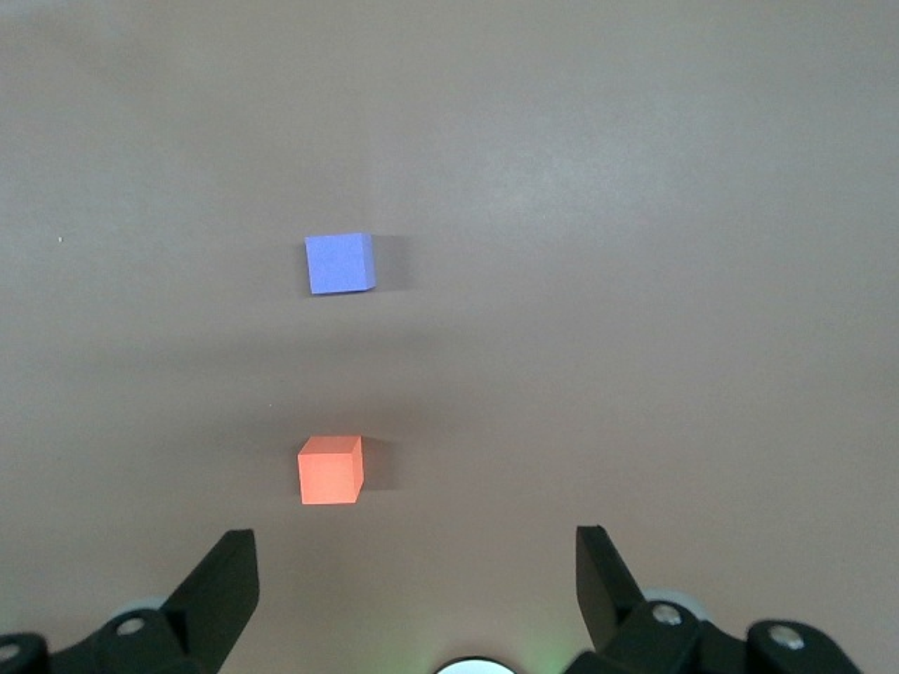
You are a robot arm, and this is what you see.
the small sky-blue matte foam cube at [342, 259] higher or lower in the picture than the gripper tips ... higher
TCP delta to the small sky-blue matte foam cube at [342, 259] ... 0.101 meters left, 0.096 meters up, 0.420 meters forward
